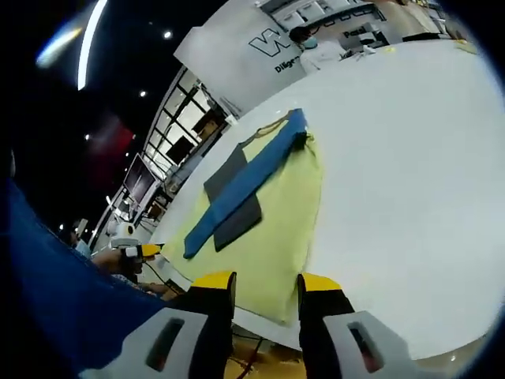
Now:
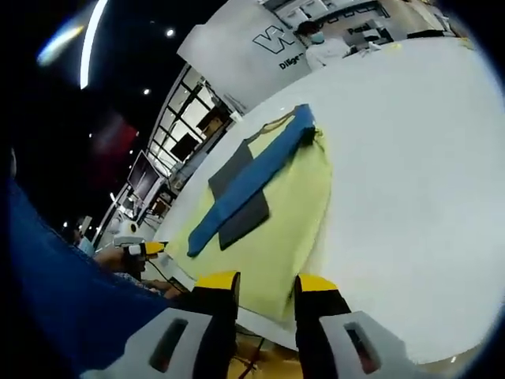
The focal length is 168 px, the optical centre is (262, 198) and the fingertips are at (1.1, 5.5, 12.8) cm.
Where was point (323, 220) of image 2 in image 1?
[315, 223]
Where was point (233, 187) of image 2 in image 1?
[227, 190]
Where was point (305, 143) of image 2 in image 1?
[297, 147]
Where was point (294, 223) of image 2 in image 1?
[286, 226]
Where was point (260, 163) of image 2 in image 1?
[254, 167]
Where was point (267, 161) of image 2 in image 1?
[260, 165]
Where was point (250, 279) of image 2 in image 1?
[246, 281]
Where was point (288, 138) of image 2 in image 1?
[281, 143]
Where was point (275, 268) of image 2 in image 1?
[270, 269]
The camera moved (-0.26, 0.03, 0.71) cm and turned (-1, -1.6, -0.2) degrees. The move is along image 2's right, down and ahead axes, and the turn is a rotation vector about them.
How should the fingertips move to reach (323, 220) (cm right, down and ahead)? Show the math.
In image 1: (315, 223)
Lens distortion: small
Corrected for the turn = (315, 223) rotated by (1, 1.6, 0.2) degrees = (320, 220)
Parallax in x = 320 - 323 = -3 px, too small to triangulate
Depth ≈ 14.7 cm
Right of the camera ≈ 5.6 cm
Down from the camera ≈ 2.1 cm
From the fingertips = (right, down, depth) - fingertips = (5.6, 2.1, 14.7) - (1.1, 5.5, 12.8) = (4.5, -3.4, 1.9) cm
Would the fingertips close on that exact spot? no
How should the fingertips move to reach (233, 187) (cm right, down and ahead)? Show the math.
In image 1: (227, 190)
Lens distortion: small
Corrected for the turn = (227, 190) rotated by (1, 1.6, 0.2) degrees = (232, 187)
Parallax in x = 232 - 233 = -1 px, too small to triangulate
Depth ≈ 32.7 cm
Right of the camera ≈ -5.9 cm
Down from the camera ≈ -2.1 cm
From the fingertips = (right, down, depth) - fingertips = (-5.9, -2.1, 32.7) - (1.1, 5.5, 12.8) = (-7.0, -7.6, 19.9) cm
Would the fingertips close on that exact spot? no
